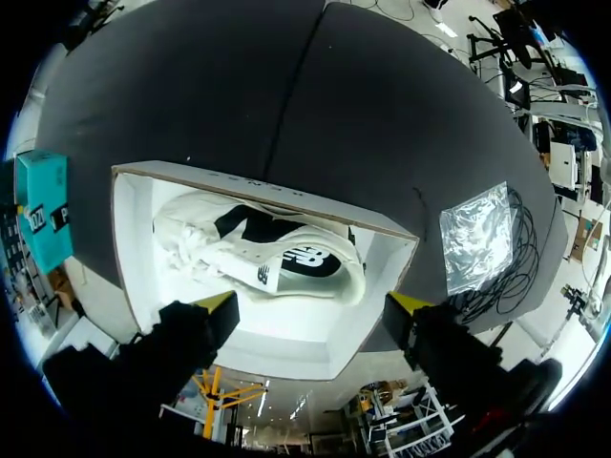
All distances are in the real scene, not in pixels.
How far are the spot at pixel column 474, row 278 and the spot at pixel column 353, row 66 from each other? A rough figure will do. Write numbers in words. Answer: forty-six centimetres
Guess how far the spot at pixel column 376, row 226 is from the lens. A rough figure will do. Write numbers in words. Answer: twenty centimetres
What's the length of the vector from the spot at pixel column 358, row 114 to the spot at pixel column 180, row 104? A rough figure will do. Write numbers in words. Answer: twenty-seven centimetres
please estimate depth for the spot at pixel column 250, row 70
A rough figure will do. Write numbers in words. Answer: twenty-two centimetres
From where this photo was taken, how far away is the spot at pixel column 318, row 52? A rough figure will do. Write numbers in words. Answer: twenty-one centimetres
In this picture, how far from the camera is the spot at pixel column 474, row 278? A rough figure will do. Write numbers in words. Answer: thirty-one centimetres
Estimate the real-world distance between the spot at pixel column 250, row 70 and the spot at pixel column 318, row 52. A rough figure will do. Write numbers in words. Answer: ten centimetres
